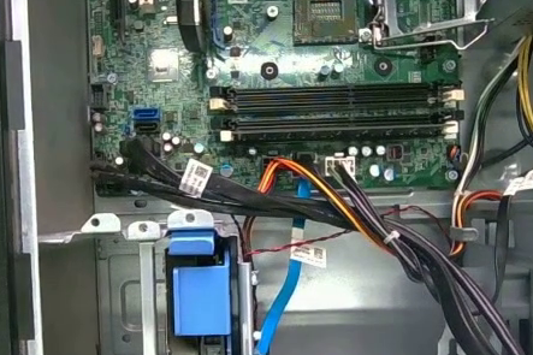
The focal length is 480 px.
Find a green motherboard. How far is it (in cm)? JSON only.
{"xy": [285, 7], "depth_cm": 31.7}
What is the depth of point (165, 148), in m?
0.312
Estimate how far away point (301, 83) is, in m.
0.318
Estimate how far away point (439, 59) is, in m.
0.316
